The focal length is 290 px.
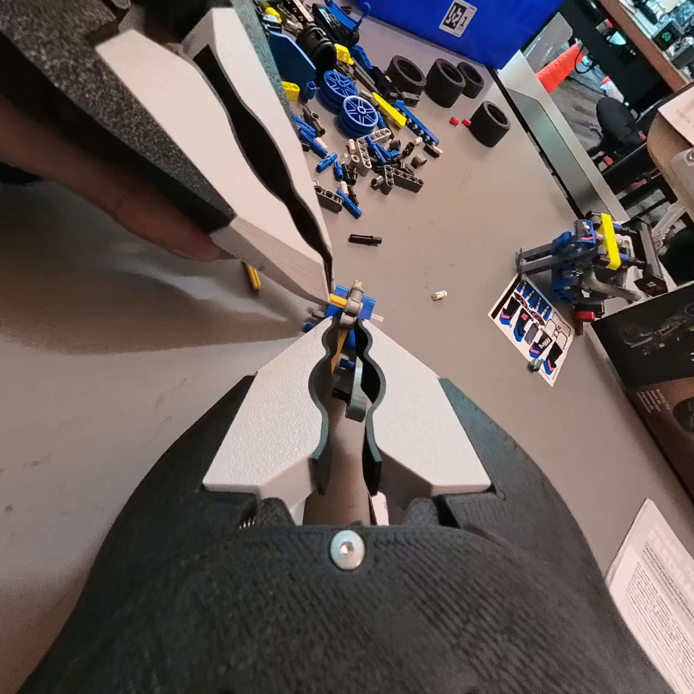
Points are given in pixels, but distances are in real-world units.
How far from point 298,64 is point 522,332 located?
274 millimetres

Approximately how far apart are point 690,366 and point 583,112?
4609 millimetres

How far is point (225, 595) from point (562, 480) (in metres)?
0.239

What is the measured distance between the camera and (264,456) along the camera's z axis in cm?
6.9

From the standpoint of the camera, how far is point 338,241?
0.198m

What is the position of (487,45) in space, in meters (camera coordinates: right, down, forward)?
(0.199, -0.428, 0.413)

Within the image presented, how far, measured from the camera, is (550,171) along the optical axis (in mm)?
405

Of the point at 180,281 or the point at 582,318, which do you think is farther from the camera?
the point at 582,318

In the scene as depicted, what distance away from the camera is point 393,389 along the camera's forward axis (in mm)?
89

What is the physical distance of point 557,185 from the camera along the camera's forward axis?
0.391m

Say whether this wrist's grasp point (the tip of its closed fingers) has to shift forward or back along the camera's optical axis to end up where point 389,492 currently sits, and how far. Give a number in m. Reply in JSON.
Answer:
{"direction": "back", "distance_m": 0.077}

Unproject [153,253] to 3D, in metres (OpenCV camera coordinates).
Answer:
(-0.096, -0.046, 0.145)

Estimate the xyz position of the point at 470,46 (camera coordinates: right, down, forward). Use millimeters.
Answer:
(173, -422, 408)

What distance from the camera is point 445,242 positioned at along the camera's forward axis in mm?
247

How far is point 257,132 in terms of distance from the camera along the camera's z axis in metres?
0.103

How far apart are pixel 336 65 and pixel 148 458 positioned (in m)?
0.334

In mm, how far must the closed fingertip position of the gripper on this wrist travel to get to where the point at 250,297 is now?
54

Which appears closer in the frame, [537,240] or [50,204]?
[50,204]

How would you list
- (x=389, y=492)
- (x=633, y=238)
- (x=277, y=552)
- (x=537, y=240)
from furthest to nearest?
(x=537, y=240), (x=633, y=238), (x=389, y=492), (x=277, y=552)

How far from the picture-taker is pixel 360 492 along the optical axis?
5.72 inches

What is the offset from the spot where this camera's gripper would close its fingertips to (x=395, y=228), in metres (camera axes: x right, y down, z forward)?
(0.038, -0.077, 0.074)

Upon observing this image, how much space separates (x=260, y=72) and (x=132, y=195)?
6.5 cm

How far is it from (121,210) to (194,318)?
0.197 ft

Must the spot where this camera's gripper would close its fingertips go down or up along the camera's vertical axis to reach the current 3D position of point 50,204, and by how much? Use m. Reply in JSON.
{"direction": "up", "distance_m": 0.051}

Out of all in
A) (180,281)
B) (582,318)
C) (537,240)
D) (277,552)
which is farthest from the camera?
(537,240)

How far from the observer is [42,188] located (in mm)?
134
